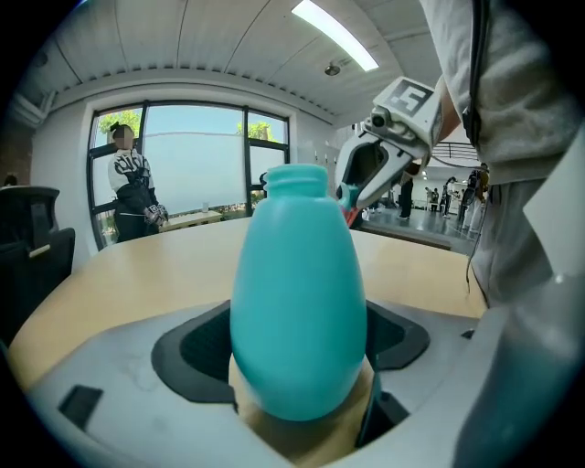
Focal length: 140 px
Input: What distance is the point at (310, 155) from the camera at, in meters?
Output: around 2.388 meters
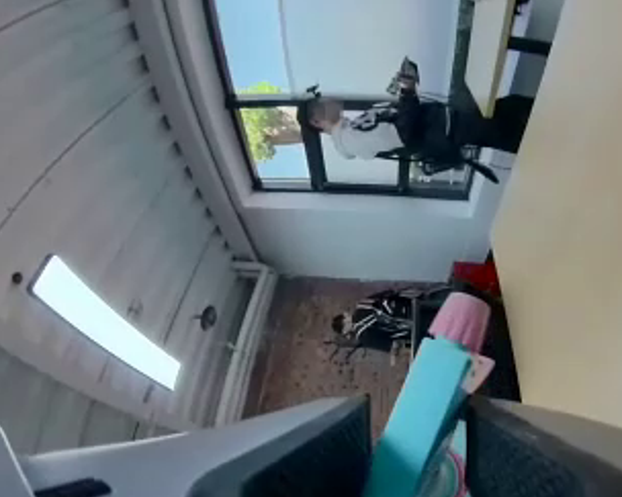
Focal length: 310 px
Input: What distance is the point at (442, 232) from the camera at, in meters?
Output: around 3.078 meters
